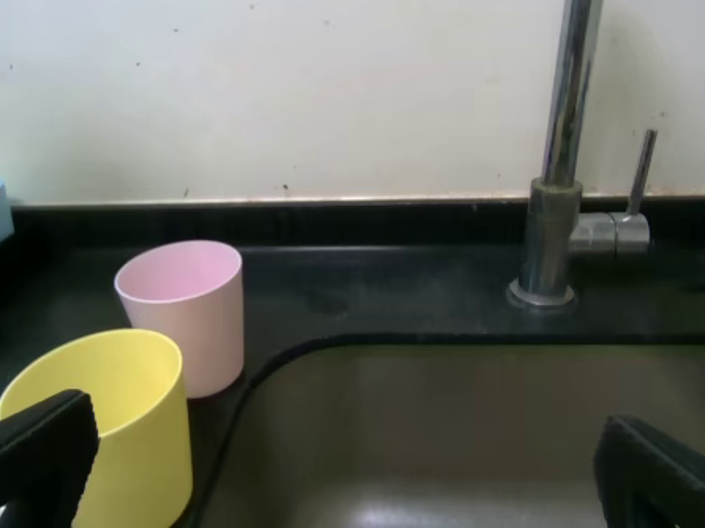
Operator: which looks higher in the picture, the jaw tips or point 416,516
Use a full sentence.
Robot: The jaw tips are higher in the picture.
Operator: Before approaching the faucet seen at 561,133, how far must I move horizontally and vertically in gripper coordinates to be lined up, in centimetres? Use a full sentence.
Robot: The sideways and vertical offset from the gripper's axis to the faucet seen at 561,133 is 15.1 cm right and 2.8 cm down.
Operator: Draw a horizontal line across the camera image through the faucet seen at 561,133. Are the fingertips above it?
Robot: No.
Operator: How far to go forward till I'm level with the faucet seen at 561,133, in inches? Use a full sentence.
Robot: To be level with the faucet seen at 561,133, the gripper must still advance 11.9 in.
